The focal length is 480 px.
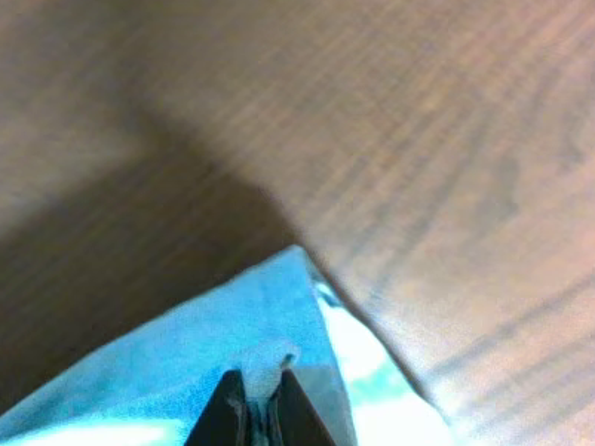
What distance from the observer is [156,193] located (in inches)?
7.27

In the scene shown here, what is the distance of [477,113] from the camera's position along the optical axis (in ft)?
0.674

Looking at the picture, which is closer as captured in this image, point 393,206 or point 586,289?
point 393,206

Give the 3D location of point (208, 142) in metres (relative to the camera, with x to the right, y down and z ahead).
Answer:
(-0.035, -0.031, 0.186)

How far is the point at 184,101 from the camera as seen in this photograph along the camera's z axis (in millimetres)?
183

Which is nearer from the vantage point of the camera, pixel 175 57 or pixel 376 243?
pixel 175 57

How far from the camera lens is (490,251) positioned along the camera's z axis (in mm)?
214

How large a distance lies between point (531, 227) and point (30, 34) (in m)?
0.216

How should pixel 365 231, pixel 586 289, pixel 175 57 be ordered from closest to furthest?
pixel 175 57, pixel 365 231, pixel 586 289

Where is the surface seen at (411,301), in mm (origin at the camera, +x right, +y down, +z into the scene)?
(48, 34, 210)

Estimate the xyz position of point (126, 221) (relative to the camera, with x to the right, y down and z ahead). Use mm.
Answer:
(-67, -1, 184)

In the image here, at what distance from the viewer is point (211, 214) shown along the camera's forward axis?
0.189m

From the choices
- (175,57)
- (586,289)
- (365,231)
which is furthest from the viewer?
(586,289)

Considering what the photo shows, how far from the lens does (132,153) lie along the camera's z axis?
0.594 ft

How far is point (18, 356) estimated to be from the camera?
0.595 feet

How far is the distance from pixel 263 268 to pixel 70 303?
0.078 m

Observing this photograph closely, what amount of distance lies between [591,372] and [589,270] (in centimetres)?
4.8

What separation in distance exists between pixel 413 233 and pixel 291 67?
0.084 meters

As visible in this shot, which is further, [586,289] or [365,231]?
[586,289]

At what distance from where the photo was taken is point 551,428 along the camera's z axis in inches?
9.04

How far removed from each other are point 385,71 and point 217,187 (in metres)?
0.081

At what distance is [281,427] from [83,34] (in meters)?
0.164

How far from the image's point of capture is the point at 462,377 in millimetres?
218
